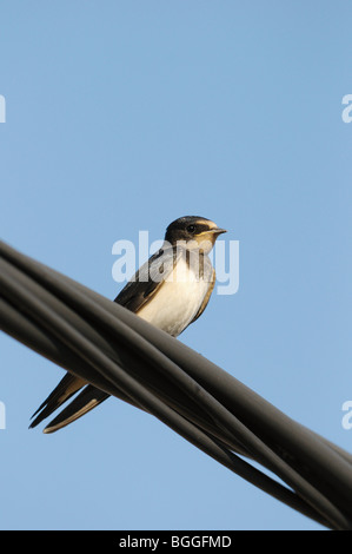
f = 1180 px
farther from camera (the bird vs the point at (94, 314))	The bird
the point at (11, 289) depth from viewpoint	35.6 cm
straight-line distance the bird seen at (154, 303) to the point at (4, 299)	30.0 cm
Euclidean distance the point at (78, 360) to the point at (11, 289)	3.1 cm
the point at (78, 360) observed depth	36.5 cm
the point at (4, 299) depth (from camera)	35.9 cm
